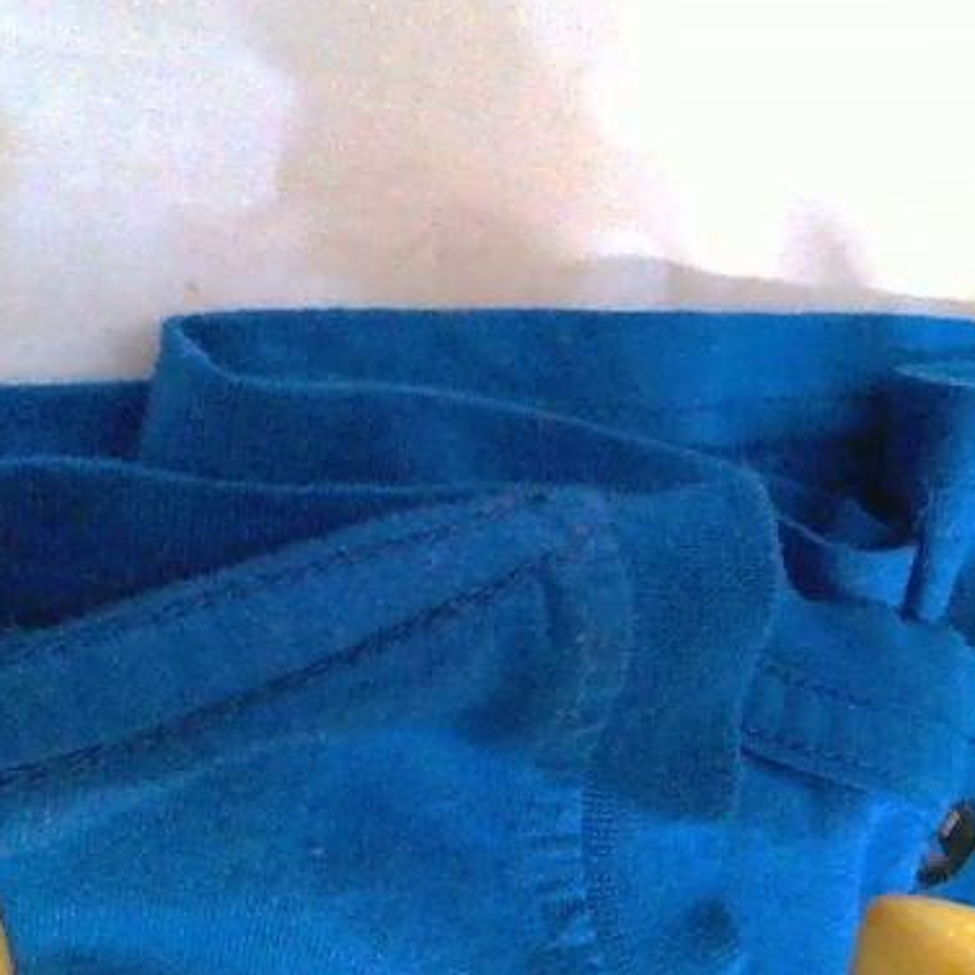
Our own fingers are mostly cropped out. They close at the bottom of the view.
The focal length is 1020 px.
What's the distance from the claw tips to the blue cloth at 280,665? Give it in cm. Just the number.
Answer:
3.0
